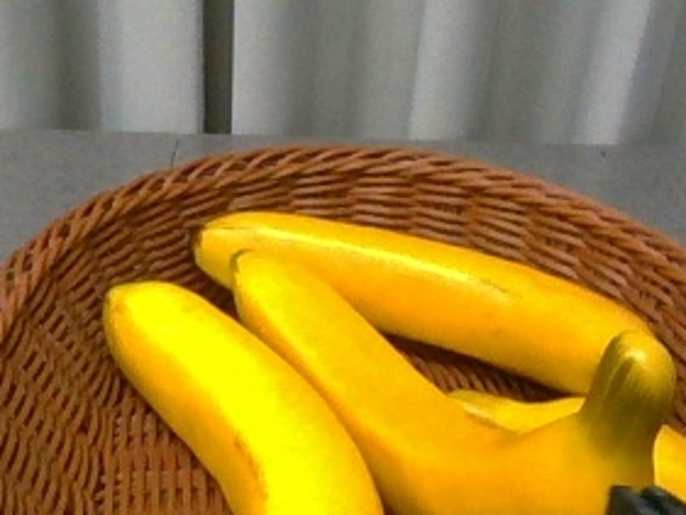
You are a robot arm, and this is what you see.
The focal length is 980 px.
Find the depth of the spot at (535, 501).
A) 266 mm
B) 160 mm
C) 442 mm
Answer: A)
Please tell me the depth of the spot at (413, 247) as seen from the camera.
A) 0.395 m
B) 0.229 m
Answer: A)
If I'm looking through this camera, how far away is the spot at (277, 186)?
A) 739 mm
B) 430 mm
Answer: B)
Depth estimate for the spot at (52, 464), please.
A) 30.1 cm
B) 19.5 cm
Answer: A)
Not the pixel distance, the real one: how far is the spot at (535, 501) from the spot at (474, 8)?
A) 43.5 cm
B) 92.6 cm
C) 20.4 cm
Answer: A)
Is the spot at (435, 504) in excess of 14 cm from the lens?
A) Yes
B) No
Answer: A)
